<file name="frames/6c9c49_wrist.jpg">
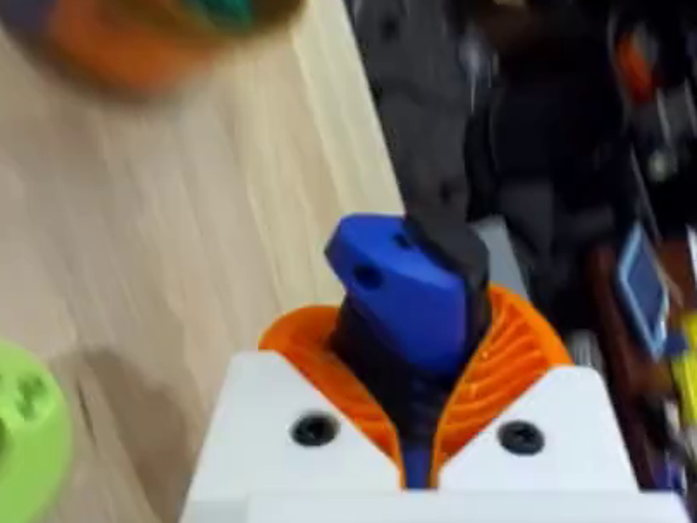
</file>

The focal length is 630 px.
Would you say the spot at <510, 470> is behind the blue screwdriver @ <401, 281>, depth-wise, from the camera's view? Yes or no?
No
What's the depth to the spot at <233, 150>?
About 42 centimetres
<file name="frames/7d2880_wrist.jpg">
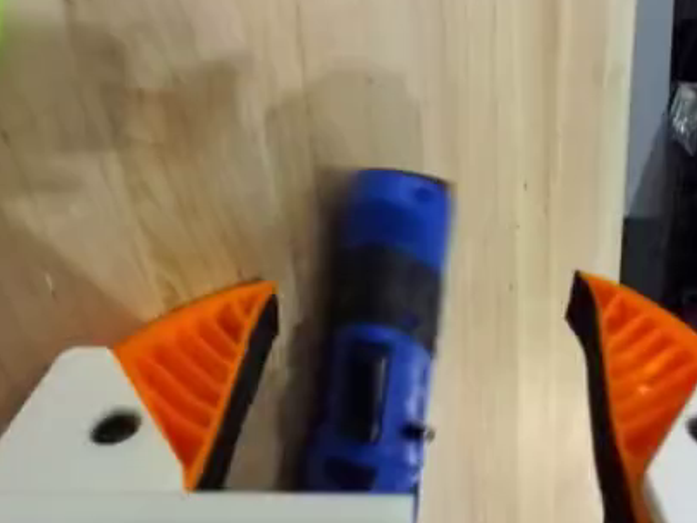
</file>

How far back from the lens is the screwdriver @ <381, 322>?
About 21 centimetres
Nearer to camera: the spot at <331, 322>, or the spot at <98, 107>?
The spot at <98, 107>
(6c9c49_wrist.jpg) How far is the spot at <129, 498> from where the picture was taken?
About 32 centimetres
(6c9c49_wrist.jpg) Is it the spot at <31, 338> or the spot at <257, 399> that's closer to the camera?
The spot at <257, 399>
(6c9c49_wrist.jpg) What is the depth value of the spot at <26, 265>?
About 30 centimetres
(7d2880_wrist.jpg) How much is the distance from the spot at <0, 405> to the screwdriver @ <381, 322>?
About 11 centimetres
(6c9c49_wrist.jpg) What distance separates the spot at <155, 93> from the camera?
About 38 centimetres
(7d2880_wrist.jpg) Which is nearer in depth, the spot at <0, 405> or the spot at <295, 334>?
The spot at <0, 405>
